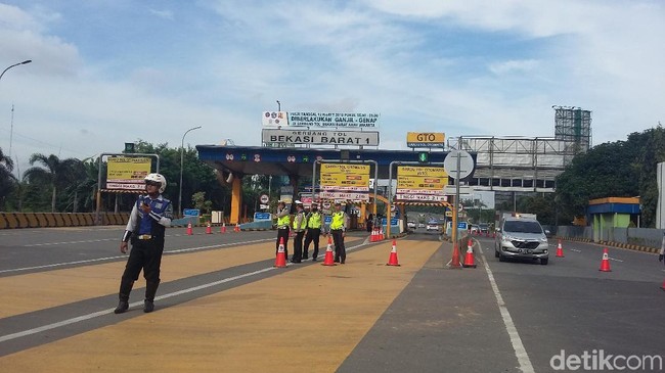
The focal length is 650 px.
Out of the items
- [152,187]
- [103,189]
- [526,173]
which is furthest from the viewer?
[526,173]

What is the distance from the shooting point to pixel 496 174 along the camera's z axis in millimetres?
63406

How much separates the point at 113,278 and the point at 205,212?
181 ft

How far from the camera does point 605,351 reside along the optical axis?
7.73 metres

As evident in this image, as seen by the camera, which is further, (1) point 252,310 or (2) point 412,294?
(2) point 412,294

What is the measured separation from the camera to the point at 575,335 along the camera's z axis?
341 inches

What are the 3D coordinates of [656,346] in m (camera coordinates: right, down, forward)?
(4.01, 1.99, 8.09)

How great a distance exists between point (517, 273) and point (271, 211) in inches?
2325

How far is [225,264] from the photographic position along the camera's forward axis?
18109mm

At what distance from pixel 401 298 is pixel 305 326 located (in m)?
3.40

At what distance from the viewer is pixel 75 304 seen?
10.1m

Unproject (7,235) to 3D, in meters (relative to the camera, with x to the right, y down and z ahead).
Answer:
(-14.13, 2.14, 28.41)

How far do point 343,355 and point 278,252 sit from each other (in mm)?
10375

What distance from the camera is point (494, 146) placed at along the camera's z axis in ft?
201

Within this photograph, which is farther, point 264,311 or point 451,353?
point 264,311

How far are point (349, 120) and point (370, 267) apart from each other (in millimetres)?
34639

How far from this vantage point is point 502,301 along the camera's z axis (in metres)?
11.8

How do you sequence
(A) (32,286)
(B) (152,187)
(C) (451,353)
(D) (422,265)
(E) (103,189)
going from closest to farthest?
(C) (451,353)
(B) (152,187)
(A) (32,286)
(D) (422,265)
(E) (103,189)

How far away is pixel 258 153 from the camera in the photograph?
165ft

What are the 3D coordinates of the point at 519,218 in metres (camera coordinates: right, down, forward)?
(7.08, 1.20, 24.78)

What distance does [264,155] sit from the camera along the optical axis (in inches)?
1983

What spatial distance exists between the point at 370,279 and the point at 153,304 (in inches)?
244

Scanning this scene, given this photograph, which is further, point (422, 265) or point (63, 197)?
point (63, 197)
